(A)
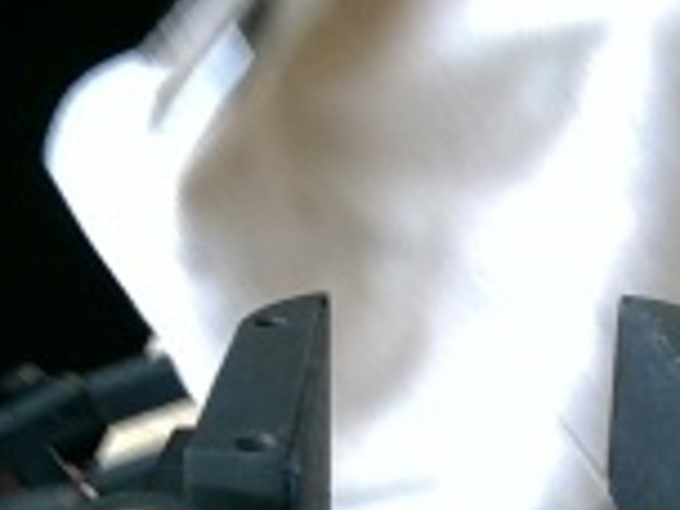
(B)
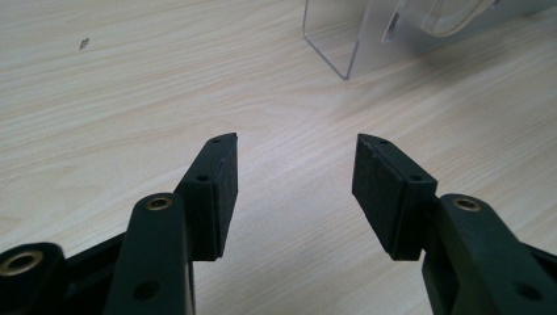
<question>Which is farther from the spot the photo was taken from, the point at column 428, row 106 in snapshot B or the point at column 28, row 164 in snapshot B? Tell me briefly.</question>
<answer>The point at column 428, row 106 in snapshot B is more distant.</answer>
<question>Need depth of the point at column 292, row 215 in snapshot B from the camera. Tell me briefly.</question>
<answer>Around 15.8 centimetres.</answer>
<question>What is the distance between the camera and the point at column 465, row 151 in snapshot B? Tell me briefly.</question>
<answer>That's 18.9 centimetres.</answer>
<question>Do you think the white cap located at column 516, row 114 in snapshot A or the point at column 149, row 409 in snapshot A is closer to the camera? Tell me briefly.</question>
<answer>The white cap located at column 516, row 114 in snapshot A is in front.</answer>
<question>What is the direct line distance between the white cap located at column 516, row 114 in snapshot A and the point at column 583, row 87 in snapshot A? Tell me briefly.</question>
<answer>Approximately 1.2 centimetres.</answer>
